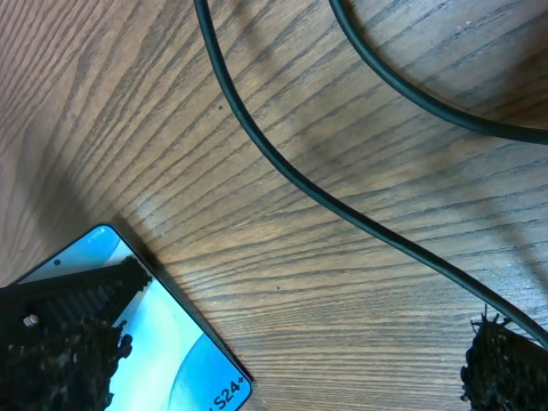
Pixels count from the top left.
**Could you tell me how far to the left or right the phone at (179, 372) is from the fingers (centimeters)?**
7.8 cm left, more or less.

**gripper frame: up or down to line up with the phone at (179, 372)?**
Shift down.

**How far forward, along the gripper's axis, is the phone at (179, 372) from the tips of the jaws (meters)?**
0.103 m.

